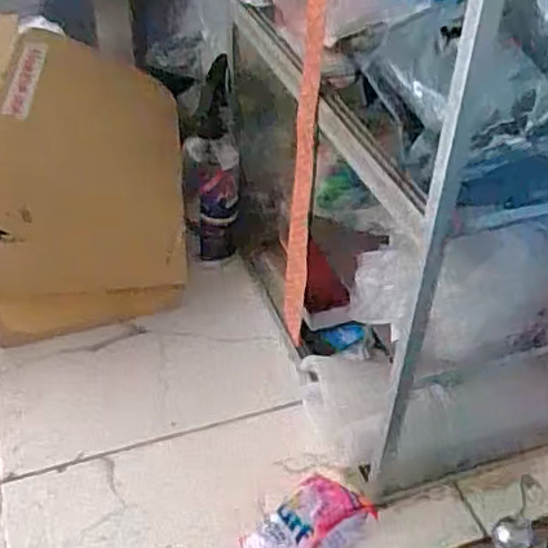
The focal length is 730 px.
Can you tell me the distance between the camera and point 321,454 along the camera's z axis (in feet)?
2.26

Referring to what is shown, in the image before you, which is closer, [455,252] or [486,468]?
[455,252]

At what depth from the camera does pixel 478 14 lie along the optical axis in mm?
356

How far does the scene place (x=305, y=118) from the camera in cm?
59.9

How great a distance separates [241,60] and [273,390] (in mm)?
353

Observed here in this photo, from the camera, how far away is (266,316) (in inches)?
32.35

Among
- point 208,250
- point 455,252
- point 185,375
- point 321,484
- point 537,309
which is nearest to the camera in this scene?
point 455,252

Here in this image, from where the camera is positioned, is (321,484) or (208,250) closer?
(321,484)

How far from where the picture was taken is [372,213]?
65.1 centimetres

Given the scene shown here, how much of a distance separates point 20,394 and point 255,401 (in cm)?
24.0

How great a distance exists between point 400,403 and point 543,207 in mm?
194

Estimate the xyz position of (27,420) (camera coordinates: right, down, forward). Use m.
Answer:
(-0.244, 0.145, 0.709)

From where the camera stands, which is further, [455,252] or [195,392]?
[195,392]

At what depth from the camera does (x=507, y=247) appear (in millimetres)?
516

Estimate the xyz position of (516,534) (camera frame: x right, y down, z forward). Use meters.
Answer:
(0.204, 0.219, 0.619)

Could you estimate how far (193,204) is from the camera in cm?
84.3

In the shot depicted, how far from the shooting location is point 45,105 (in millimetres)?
771

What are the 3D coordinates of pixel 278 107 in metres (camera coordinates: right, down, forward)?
(0.005, -0.179, 0.786)

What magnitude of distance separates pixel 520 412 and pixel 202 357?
32.4cm

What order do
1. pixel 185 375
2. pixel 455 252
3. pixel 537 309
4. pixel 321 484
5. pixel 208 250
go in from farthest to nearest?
pixel 208 250 → pixel 185 375 → pixel 321 484 → pixel 537 309 → pixel 455 252

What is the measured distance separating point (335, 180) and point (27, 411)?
38.0cm

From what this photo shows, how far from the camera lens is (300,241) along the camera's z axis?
0.68m

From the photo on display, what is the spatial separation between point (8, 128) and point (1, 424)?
296 millimetres
